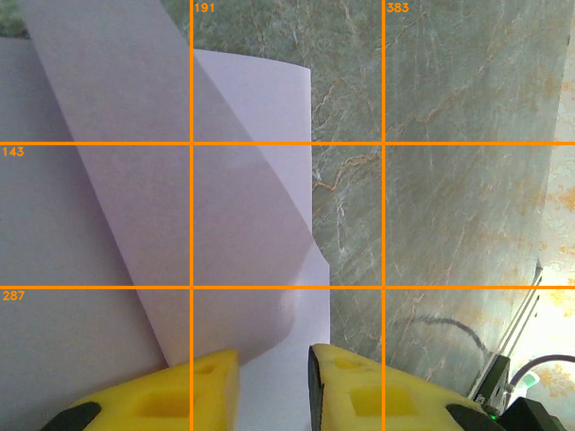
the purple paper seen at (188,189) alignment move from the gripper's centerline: left by 0.7 inches; up by 1.8 inches
